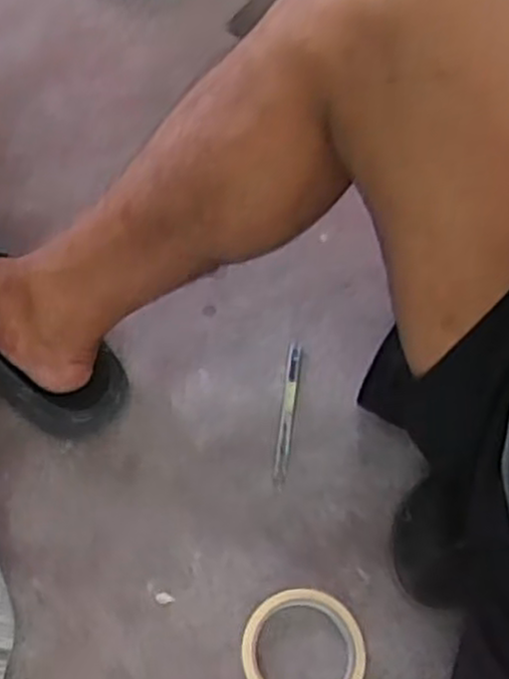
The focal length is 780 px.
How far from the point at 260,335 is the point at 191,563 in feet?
0.743

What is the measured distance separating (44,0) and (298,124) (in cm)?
55.4

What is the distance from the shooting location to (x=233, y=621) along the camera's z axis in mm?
630

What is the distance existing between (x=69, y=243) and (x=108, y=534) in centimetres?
24.7

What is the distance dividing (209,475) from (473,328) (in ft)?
0.902

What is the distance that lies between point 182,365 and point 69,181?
9.29 inches

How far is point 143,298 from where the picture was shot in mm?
619

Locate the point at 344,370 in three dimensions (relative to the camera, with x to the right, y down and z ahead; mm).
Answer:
(86, 29, 744)

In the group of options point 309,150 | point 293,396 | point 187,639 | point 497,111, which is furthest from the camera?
point 293,396

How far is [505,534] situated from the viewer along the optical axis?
1.729 feet

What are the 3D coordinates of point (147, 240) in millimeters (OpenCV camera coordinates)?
(-80, -73, 579)

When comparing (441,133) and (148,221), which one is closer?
(441,133)

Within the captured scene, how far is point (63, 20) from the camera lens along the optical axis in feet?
3.029

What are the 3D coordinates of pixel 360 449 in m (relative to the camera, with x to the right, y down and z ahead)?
(0.097, 0.100, 0.707)

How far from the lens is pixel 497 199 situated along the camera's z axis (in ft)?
1.637

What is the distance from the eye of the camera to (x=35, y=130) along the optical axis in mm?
850

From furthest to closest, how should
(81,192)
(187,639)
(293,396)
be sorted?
(81,192) > (293,396) > (187,639)

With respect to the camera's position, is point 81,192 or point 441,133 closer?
point 441,133

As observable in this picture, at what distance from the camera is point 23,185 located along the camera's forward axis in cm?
81.4

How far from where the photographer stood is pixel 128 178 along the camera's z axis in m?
0.593

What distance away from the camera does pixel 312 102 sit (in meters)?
0.513

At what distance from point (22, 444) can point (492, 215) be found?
43.7cm
